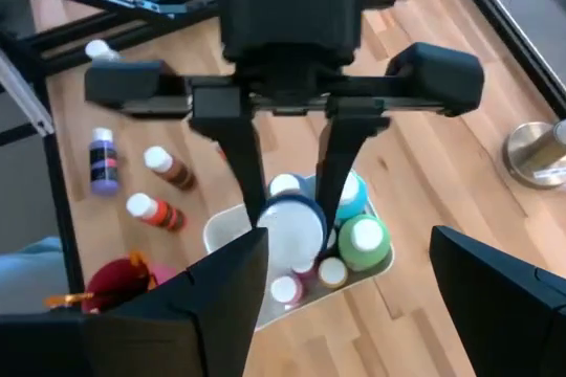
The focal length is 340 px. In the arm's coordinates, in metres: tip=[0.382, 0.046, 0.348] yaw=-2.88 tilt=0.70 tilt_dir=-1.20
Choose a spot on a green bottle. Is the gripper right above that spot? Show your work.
Green bottle: at (364, 241)
Where the gripper would land: (358, 289)
Gap right in the image ≈ 0.006 m
Gap up in the image ≈ 0.034 m
Image right, in the arm's axes = (cos(yaw), sin(yaw)) = (cos(-2.88), sin(-2.88)) = (-0.966, -0.259)
Image up, in the arm's axes = (-sin(yaw), cos(yaw)) = (0.259, -0.966)
Move = gap right * image right + gap up * image up = 0.006 * (-0.966, -0.259) + 0.034 * (0.259, -0.966) = (0.003, -0.034) m
Target = tip + move = (0.382, 0.046) + (0.003, -0.034) = (0.385, 0.012) m
Length of the move = sqrt(0.003^2 + (-0.034)^2) = 0.034 m
Lined up (within 0.02 m)? 0.034 >= 0.02, so no
